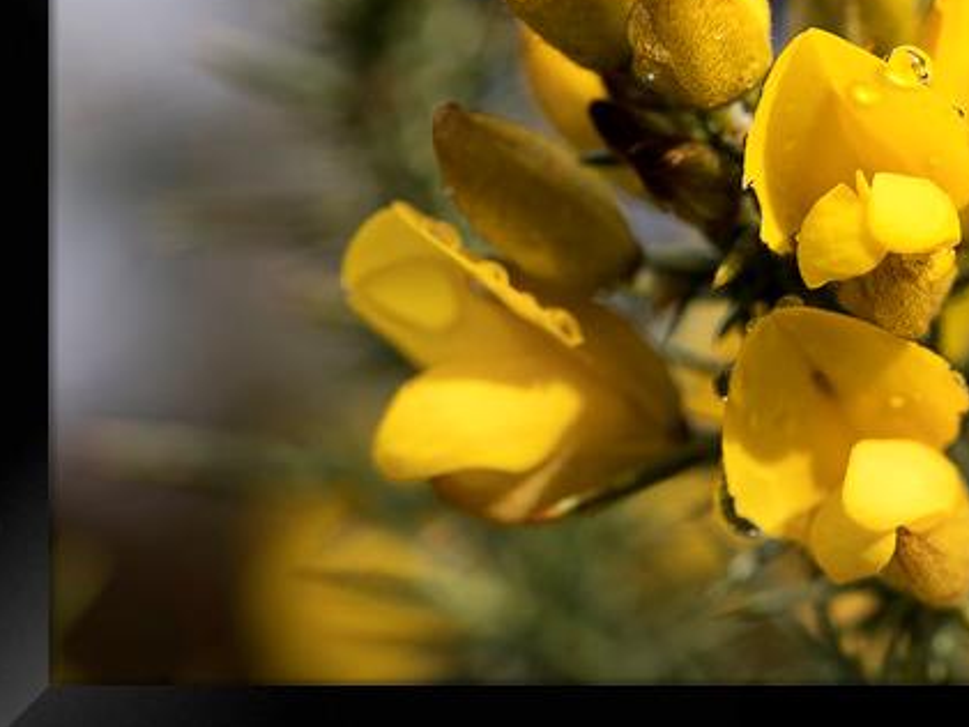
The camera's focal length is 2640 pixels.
Input: If you measured straight from the yellow petal with sheen near x=825, y=408 to the cluster of yellow flowers near x=834, y=226 with a ruler, what would you get?
Output: My estimate is 12 millimetres.
Input: What's the actual width across the yellow petal with sheen near x=825, y=408?
Output: Around 12 millimetres across.
